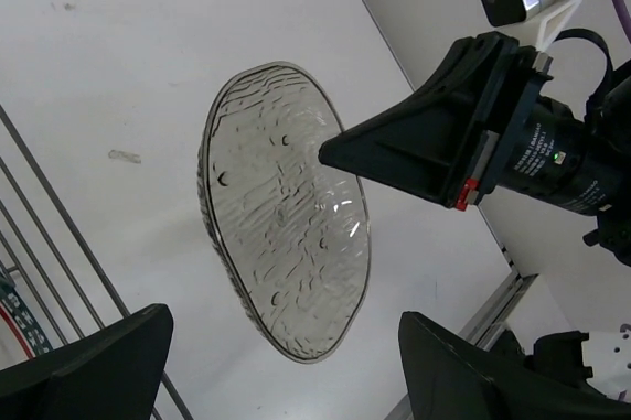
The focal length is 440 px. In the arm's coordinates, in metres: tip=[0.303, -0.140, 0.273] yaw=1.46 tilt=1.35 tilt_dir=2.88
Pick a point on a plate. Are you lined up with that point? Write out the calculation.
Plate: pixel (284, 210)
Spot straight below the gripper: (112, 396)
Error right in the picture ≈ 0.026 m
Error up in the picture ≈ 0.075 m
Picture right, in the arm's axes = (cos(yaw), sin(yaw)) = (cos(1.46), sin(1.46)) = (0.111, 0.994)
Picture up, in the arm's axes = (-sin(yaw), cos(yaw)) = (-0.994, 0.111)
Move = error right × picture right + error up × picture up = 0.026 × (0.111, 0.994) + 0.075 × (-0.994, 0.111) = (-0.072, 0.034) m
Goal = tip + move = (0.303, -0.140) + (-0.072, 0.034) = (0.231, -0.106) m
Length of the move = √((-0.072)² + 0.034²) = 0.080 m
Lined up (within 0.02 m)? 0.080 ≥ 0.02, so no
